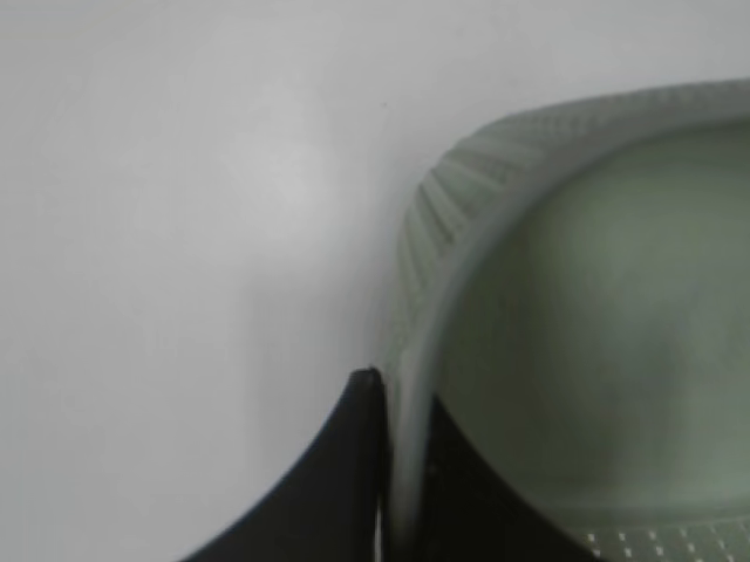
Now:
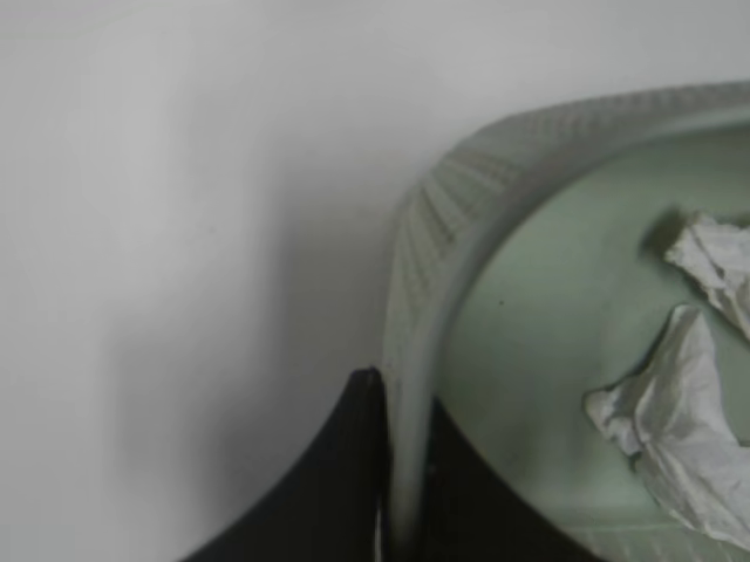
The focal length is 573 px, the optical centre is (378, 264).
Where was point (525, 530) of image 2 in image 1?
on the gripper
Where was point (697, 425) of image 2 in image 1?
out of view
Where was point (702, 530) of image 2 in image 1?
out of view
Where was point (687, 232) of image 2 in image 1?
out of view
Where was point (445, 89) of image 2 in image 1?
out of view
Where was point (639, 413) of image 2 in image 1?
out of view
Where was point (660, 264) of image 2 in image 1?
out of view
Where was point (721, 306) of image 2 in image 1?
out of view
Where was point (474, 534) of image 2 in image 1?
on the gripper
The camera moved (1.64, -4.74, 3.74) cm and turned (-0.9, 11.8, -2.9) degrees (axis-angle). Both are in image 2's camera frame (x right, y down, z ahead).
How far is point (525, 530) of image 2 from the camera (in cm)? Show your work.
Same point in image 1: it moves with the camera, so can't triangulate
Estimated depth ~ 6.7 cm
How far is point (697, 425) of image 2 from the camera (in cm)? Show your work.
Same point in image 1: out of view, so can't triangulate
Estimated depth ~ 18.6 cm
